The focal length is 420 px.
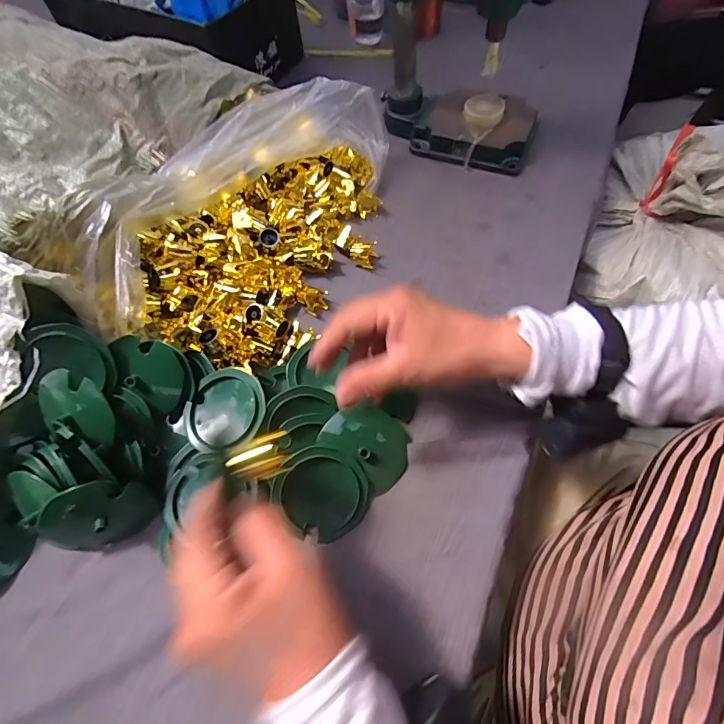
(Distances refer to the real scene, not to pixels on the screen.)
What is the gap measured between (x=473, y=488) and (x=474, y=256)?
26.7cm

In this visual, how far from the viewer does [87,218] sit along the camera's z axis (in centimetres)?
38.9

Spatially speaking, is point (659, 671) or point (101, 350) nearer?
point (659, 671)

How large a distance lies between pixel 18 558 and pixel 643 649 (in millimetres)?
507

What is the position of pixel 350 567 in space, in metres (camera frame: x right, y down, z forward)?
(-0.008, 0.162, 0.328)

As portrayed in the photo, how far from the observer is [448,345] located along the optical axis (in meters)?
0.290

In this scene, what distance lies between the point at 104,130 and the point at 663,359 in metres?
0.569

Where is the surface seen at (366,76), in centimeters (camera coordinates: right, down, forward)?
(1.0, -51.8, 77.2)

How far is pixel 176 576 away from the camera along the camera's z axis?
0.205 m

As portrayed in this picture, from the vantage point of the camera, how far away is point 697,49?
85.8 cm

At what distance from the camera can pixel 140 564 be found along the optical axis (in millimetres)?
347

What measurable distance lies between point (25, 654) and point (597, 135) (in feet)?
2.686

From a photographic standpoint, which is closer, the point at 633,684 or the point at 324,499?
the point at 633,684

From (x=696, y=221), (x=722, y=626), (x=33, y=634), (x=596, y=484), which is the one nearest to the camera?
(x=722, y=626)

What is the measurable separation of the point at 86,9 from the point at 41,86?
324 mm

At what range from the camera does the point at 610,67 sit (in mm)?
626

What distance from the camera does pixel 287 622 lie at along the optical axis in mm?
201

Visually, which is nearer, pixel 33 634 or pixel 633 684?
pixel 633 684

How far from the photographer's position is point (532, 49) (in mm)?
605

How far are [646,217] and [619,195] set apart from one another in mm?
57

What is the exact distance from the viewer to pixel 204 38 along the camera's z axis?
0.562 metres

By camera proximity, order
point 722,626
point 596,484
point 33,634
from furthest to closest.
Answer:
point 596,484 > point 33,634 > point 722,626

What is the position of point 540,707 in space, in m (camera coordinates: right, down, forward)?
(0.131, 0.253, 0.299)
